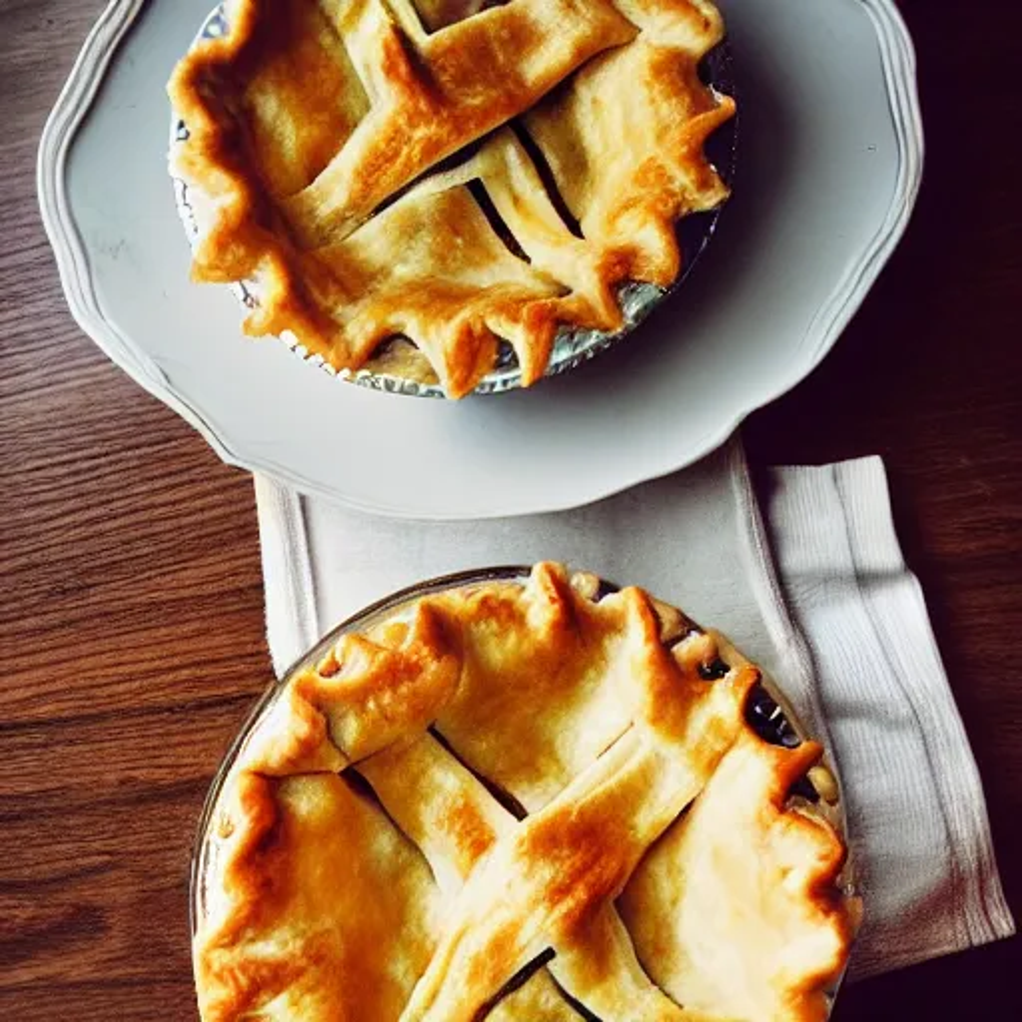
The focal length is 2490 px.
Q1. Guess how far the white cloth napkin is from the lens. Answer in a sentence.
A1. The white cloth napkin sits about 0.873 m away.

